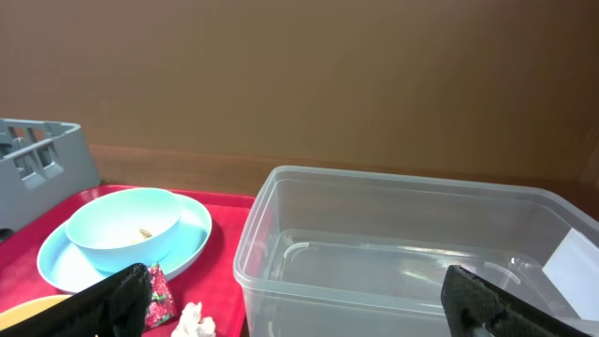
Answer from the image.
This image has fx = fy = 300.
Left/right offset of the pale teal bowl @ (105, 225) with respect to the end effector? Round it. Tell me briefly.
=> 25 centimetres to the left or so.
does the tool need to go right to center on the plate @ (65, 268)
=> No
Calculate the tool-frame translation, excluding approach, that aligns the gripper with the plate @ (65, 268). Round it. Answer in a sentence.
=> Move the gripper 25 centimetres to the left and 16 centimetres down.
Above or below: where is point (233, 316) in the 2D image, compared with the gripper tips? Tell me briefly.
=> In the 2D image, point (233, 316) is below the gripper tips.
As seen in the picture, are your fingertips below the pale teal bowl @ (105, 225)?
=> Yes.
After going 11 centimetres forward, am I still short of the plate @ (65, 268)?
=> Yes
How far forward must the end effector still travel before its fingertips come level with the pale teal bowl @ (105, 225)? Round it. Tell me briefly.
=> About 25 centimetres along the axis.
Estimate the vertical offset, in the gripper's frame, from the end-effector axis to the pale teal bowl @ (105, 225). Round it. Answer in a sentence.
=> The gripper should go 16 centimetres down.
